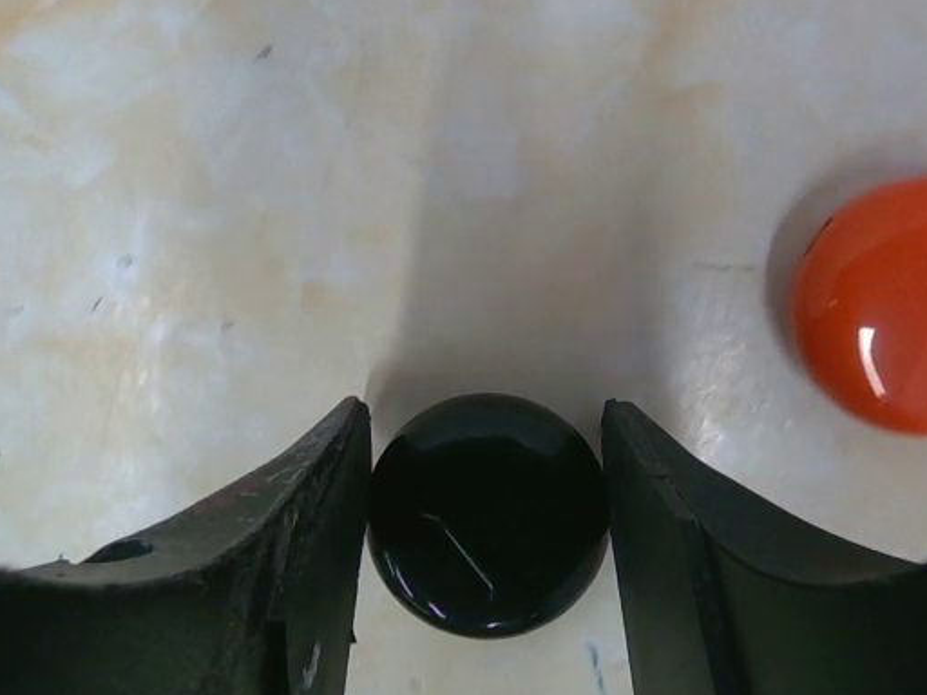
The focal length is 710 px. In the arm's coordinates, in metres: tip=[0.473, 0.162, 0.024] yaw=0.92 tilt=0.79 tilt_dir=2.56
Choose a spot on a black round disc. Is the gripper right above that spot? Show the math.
Black round disc: at (486, 505)
Where the gripper would land: (498, 413)
Error right in the picture ≈ 0.000 m
Error up in the picture ≈ -0.011 m
Picture right, in the arm's axes = (cos(yaw), sin(yaw)) = (cos(0.92), sin(0.92)) = (0.606, 0.796)
Picture up, in the arm's axes = (-sin(yaw), cos(yaw)) = (-0.796, 0.606)
Move = error right · picture right + error up · picture up = 0.000 · (0.606, 0.796) + (-0.011) · (-0.796, 0.606) = (0.009, -0.007) m
Target = tip + move = (0.473, 0.162) + (0.009, -0.007) = (0.482, 0.155) m
Distance to move = √(0.009² + (-0.007)²) = 0.011 m
Lined up (within 0.02 m)? 0.011 < 0.02, so yes
